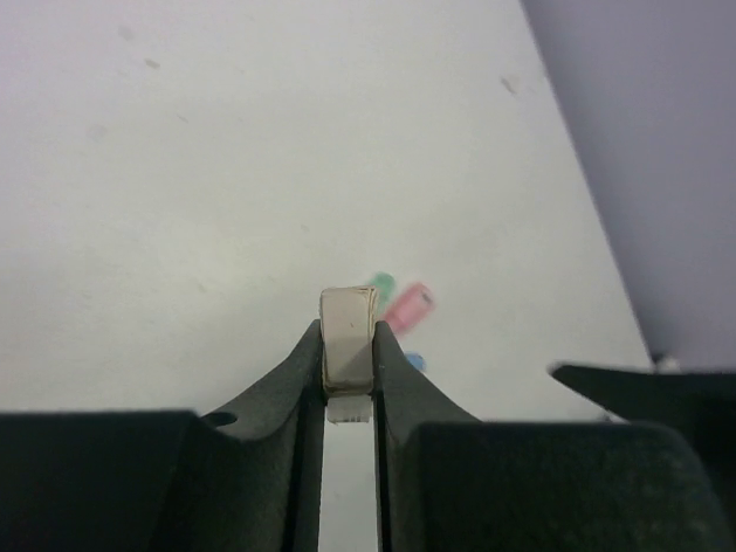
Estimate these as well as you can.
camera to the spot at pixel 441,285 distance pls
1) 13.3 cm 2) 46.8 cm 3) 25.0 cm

2

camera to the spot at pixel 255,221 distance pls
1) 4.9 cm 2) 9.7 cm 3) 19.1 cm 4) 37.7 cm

4

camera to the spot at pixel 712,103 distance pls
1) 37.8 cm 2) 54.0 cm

2

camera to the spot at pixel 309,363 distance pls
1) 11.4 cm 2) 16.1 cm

1

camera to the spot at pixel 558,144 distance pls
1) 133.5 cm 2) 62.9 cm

2

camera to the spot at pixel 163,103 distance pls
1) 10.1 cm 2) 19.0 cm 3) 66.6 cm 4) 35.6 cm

4

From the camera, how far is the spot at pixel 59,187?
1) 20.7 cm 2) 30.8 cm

2

